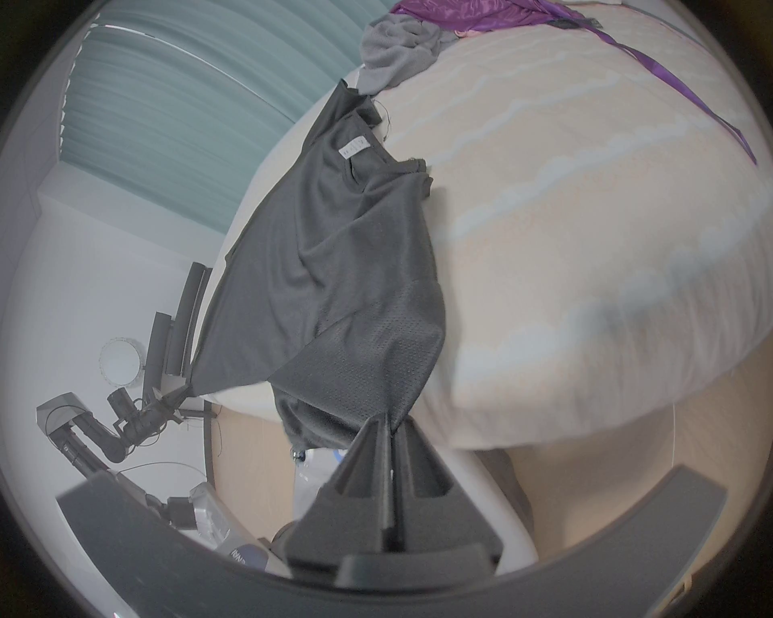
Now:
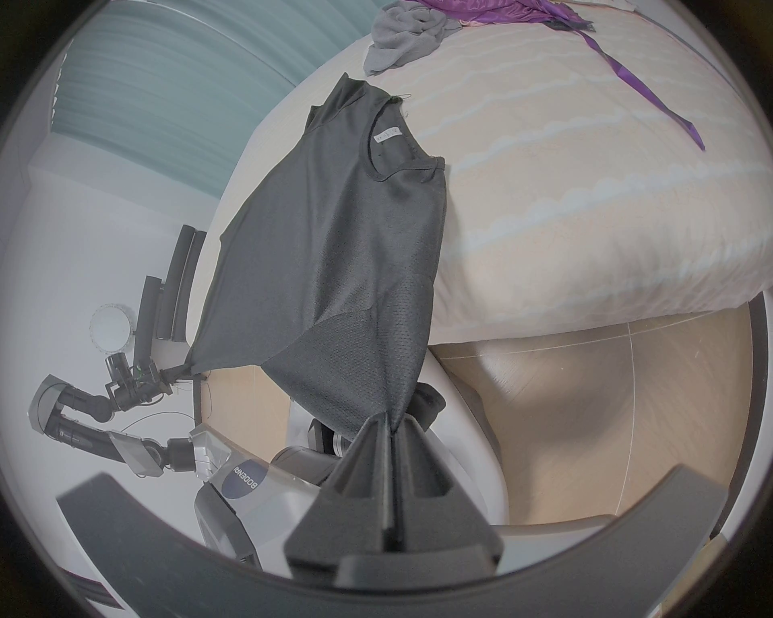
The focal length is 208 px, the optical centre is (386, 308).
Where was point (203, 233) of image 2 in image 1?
[210, 269]
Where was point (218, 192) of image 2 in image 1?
[224, 226]
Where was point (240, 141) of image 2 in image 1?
[245, 179]
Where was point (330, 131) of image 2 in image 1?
[318, 166]
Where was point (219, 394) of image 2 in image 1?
[228, 434]
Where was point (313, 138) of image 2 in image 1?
[301, 175]
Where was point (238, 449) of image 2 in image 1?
[236, 527]
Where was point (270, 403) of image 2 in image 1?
[279, 449]
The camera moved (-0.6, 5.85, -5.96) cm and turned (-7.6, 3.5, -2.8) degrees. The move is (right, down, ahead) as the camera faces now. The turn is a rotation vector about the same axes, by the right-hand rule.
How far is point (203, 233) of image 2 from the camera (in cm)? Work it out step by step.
Same point in image 1: (210, 269)
Lens distortion: too large to triangulate
Estimated depth ≈ 179.6 cm
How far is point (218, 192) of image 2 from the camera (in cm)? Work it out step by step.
Same point in image 1: (224, 226)
Lens distortion: too large to triangulate
Estimated depth ≈ 186.8 cm
